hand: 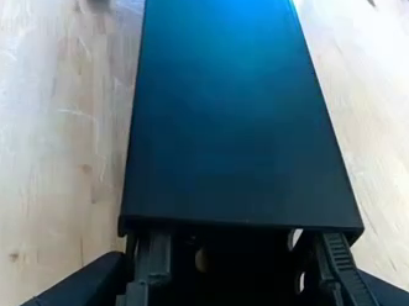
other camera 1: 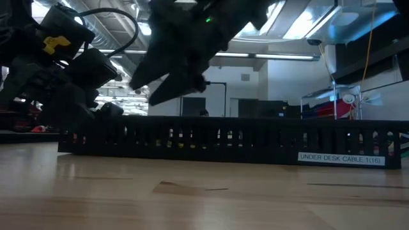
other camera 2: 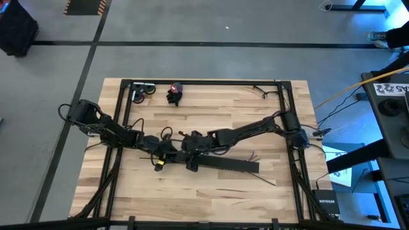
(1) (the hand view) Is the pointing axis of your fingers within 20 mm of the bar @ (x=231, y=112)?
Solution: no
